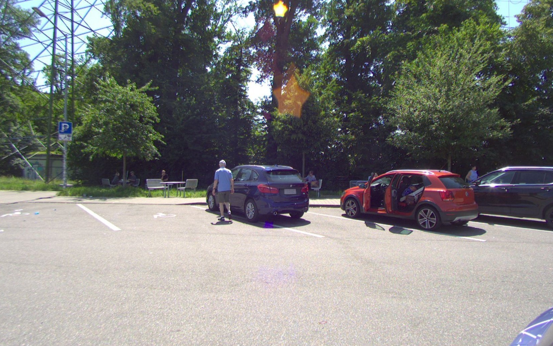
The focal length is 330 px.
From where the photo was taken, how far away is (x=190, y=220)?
9.16 meters

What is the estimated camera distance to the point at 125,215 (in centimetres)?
1011

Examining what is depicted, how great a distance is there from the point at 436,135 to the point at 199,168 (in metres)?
18.3

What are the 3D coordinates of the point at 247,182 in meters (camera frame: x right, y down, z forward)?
(-0.85, 0.27, 9.58)

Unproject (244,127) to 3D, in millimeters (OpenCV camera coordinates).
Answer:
(-2693, -3624, 27153)

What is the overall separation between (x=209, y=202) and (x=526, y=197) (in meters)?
9.43

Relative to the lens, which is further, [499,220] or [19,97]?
[19,97]

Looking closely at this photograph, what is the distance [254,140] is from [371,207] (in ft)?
59.2

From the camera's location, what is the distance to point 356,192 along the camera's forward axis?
33.9 ft

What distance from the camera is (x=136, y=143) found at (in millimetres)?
18517

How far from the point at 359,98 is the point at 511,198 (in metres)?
16.9

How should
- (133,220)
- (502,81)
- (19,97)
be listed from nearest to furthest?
(133,220)
(502,81)
(19,97)

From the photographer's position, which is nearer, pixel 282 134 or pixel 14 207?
pixel 14 207

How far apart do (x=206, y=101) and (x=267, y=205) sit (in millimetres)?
21108

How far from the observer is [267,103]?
96.2 feet

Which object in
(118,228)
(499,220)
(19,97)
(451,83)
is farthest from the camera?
(19,97)

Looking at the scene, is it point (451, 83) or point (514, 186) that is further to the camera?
point (451, 83)

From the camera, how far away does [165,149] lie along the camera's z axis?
27.4 metres

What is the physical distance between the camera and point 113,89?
17.4m

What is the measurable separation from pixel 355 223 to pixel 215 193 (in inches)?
155

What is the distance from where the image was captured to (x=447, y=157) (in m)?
22.1

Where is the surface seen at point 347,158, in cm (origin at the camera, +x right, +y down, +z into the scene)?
(549, -110, 2596)

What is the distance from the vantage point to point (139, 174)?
28112 mm
